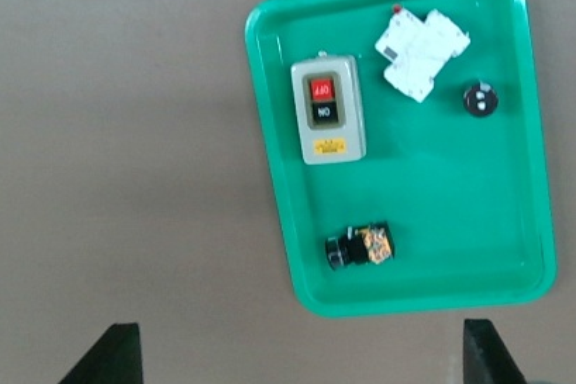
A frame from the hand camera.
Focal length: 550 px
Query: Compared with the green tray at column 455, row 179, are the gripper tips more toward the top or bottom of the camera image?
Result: The gripper tips are nearer the bottom of the camera image than the green tray at column 455, row 179.
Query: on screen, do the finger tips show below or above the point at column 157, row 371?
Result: In the image, the finger tips are above the point at column 157, row 371.
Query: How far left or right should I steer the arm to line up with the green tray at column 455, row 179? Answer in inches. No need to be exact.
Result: Roughly 5 in right for the green tray at column 455, row 179.
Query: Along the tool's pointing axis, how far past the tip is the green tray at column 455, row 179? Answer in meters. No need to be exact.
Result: The green tray at column 455, row 179 is 0.37 m ahead.
